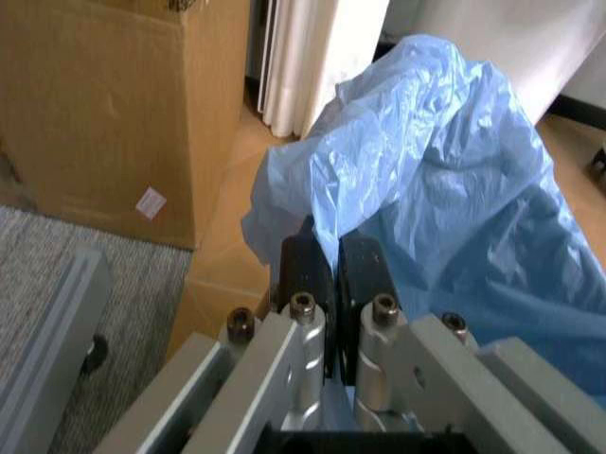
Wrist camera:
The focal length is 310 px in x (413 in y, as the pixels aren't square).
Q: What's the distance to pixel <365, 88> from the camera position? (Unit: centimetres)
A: 15.8 centimetres or so.
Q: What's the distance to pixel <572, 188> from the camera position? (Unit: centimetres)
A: 92.6 centimetres or so.
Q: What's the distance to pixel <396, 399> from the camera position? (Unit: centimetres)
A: 8.8 centimetres or so.
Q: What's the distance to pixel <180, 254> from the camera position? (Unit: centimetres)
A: 51.5 centimetres or so.
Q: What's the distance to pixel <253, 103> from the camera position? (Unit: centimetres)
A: 76.1 centimetres or so.
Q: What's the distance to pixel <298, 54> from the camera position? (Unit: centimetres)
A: 61.1 centimetres or so.
